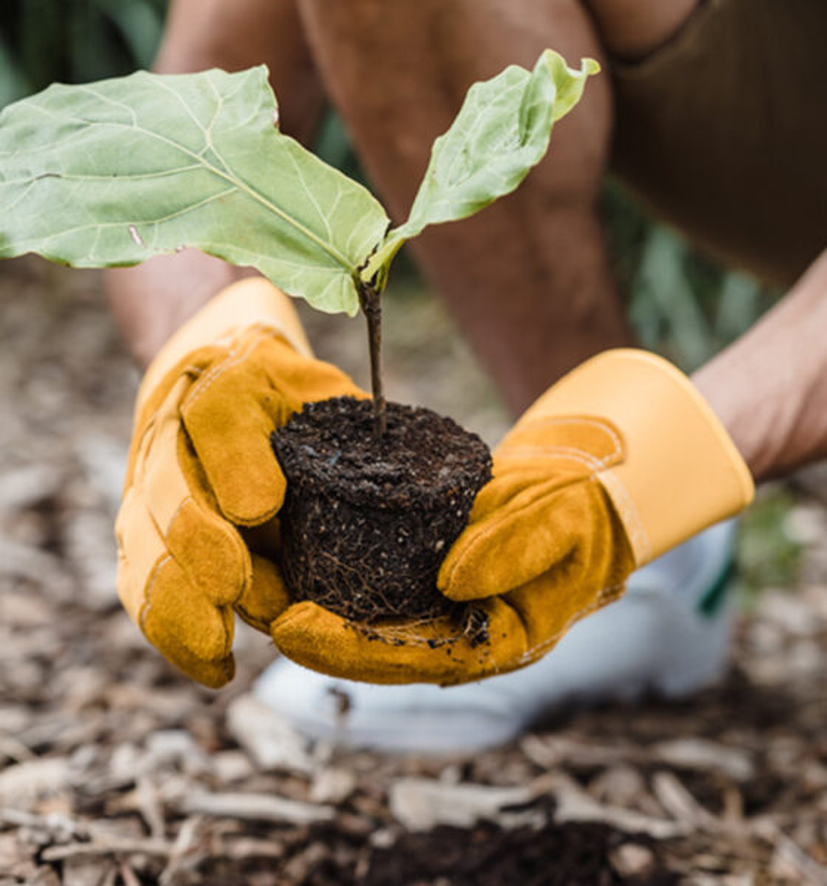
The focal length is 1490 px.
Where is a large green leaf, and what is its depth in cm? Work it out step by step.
Location: (491, 146)
Opposite edges: (364, 276), (582, 61)
Apparent span = sqrt((582 - 364)^2 + (276 - 61)^2) = 306 px
Physical span: about 12.3 cm
Distance from the camera = focal length * physical span / apparent span = 1490 * 12.3 / 306 = 59.9 cm
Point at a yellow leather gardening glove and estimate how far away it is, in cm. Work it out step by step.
Location: (556, 523)
Opposite edges: (352, 678), (706, 408)
Apparent span = sqrt((706 - 352)^2 + (678 - 408)^2) = 445 px
Physical span: about 20.4 cm
Distance from the camera = focal length * physical span / apparent span = 1490 * 20.4 / 445 = 68.3 cm
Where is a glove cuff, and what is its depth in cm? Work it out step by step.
Location: (657, 446)
Opposite edges: (592, 358), (711, 523)
Apparent span = sqrt((711 - 592)^2 + (523 - 358)^2) = 203 px
Physical span: about 9.6 cm
Distance from the camera = focal length * physical span / apparent span = 1490 * 9.6 / 203 = 70.5 cm
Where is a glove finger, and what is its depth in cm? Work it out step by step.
Location: (400, 646)
Opposite edges: (273, 640), (524, 648)
Apparent span = sqrt((524 - 273)^2 + (648 - 640)^2) = 251 px
Physical span: about 10.8 cm
Distance from the camera = focal length * physical span / apparent span = 1490 * 10.8 / 251 = 64.1 cm
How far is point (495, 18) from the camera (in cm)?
87.9
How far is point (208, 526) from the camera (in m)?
0.629
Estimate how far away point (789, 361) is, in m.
0.760
